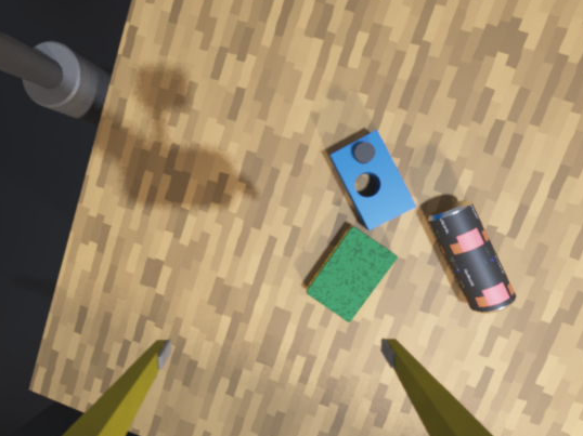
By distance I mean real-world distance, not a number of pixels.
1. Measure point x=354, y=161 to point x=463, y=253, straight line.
about 17 cm
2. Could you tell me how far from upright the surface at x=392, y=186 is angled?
about 90 deg
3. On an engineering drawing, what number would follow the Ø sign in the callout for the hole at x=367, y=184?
about 3 cm
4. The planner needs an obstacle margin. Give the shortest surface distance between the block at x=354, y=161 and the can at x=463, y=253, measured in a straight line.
about 2 cm
